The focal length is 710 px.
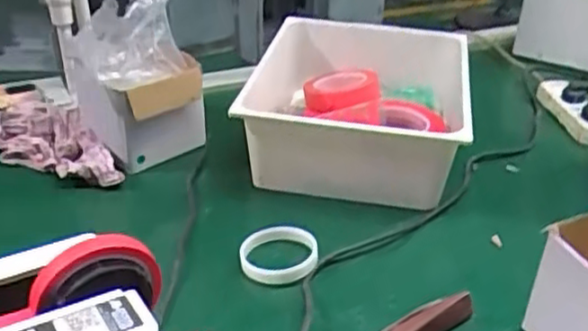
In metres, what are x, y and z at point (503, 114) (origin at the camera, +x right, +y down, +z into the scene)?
(0.395, -0.096, 1.332)

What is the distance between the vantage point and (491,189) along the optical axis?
948 mm

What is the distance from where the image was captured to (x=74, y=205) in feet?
3.210

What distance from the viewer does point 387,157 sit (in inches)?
33.75

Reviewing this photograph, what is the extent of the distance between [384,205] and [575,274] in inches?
11.05

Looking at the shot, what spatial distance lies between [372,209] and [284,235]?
133 millimetres

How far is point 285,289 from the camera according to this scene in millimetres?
740

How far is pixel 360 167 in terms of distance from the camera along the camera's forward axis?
0.861 metres

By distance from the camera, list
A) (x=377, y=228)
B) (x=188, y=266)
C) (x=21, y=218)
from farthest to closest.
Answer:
1. (x=21, y=218)
2. (x=377, y=228)
3. (x=188, y=266)

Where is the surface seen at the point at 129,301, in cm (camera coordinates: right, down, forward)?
(-11.6, 9.6, 49.9)

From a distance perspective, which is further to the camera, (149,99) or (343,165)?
(149,99)

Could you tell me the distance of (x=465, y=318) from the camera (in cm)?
70.7

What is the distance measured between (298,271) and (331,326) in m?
0.077

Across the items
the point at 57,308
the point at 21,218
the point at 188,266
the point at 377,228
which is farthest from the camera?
the point at 21,218

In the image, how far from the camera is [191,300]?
0.708 meters

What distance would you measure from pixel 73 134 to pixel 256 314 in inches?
14.71

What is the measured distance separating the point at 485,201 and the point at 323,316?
32.5 cm

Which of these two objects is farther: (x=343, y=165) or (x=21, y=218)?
(x=21, y=218)

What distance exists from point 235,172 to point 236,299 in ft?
0.669

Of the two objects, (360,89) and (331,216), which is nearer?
(331,216)

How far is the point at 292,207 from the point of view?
83.7 centimetres

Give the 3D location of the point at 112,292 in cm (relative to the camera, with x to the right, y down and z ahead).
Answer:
(-12.8, 9.0, 50.0)

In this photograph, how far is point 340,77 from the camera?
3.648ft
